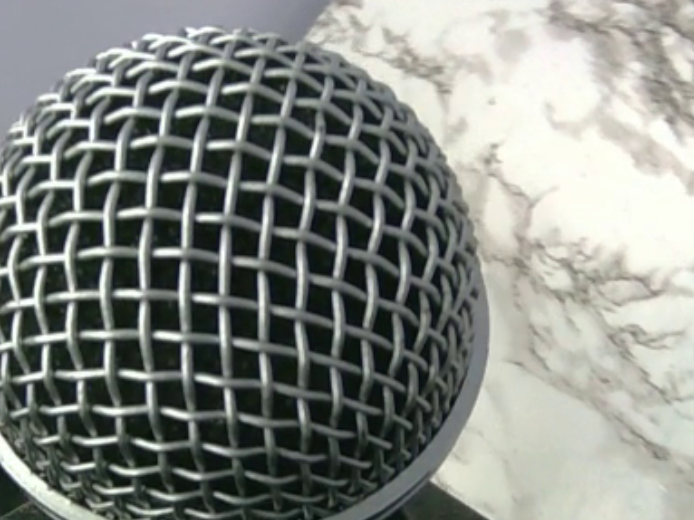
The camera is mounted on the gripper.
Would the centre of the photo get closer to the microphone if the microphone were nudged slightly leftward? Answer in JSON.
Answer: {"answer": "no"}
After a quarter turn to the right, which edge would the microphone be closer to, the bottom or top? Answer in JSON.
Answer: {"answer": "top"}
